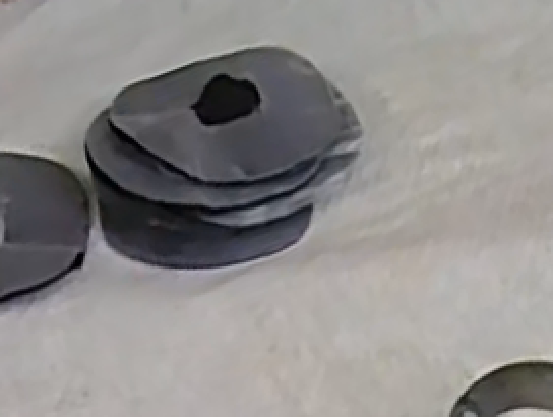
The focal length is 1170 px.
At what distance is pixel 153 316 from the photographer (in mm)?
387

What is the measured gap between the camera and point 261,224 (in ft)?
1.34

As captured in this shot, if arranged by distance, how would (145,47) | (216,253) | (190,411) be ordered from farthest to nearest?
(145,47) → (216,253) → (190,411)

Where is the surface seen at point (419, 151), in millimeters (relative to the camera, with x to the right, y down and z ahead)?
(54, -22, 444)

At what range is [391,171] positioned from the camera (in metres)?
0.43

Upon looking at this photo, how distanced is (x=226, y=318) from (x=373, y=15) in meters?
0.18

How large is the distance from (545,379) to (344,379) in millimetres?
87

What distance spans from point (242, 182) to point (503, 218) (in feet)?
0.29

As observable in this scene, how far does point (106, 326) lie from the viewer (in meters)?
0.39

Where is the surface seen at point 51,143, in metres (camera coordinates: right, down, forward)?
(-0.087, -0.025, 0.450)

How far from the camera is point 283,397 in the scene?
1.185ft

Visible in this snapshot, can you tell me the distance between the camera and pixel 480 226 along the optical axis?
396 mm

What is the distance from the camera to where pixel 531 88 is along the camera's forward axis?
0.47 metres

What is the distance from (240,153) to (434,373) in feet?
0.35

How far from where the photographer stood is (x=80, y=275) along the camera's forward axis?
39.8 cm

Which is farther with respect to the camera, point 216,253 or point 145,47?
point 145,47

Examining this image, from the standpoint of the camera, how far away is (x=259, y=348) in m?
0.37

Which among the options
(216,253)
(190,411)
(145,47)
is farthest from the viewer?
(145,47)

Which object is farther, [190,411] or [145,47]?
[145,47]

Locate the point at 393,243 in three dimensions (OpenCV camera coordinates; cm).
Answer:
(4.0, 1.2, 39.9)

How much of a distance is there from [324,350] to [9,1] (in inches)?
9.95

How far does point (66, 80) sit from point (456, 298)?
194 millimetres

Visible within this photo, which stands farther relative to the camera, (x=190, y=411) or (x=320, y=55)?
(x=320, y=55)
